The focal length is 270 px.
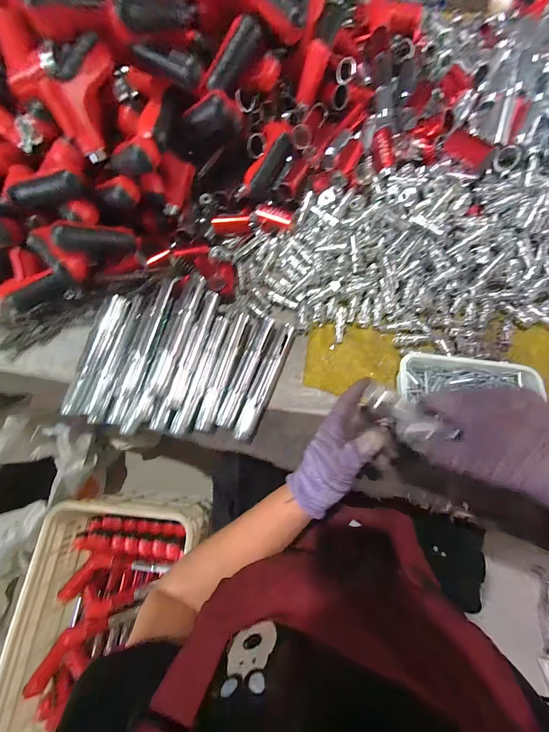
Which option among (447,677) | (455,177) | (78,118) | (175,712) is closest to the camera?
(175,712)

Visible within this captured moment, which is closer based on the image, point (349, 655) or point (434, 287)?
point (349, 655)

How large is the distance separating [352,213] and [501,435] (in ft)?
1.282

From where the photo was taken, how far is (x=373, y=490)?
1.167ft

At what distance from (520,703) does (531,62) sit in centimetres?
72.7

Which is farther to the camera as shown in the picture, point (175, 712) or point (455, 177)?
point (455, 177)

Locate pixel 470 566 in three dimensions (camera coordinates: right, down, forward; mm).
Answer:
(306, 313, 420)

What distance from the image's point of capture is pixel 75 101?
0.339 metres

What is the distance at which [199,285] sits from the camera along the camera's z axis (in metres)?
0.388

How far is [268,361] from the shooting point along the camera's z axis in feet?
1.287

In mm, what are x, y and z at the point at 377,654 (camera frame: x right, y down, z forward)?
(72, 202, 189)

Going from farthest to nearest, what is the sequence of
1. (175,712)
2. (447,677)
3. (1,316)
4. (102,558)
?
(102,558), (1,316), (447,677), (175,712)

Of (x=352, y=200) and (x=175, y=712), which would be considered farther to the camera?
(x=352, y=200)

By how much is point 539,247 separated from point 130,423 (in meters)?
0.635

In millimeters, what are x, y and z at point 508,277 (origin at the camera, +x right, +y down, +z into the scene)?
(349, -132, 402)

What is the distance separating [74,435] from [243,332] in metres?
0.628

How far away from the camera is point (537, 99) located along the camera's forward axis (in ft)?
1.213

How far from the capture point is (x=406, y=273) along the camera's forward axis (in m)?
0.404

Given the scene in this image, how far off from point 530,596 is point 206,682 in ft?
3.687

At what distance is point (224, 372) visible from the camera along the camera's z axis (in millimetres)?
388

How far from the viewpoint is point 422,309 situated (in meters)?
0.398

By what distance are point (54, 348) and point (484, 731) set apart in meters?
0.608

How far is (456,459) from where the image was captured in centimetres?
22.6
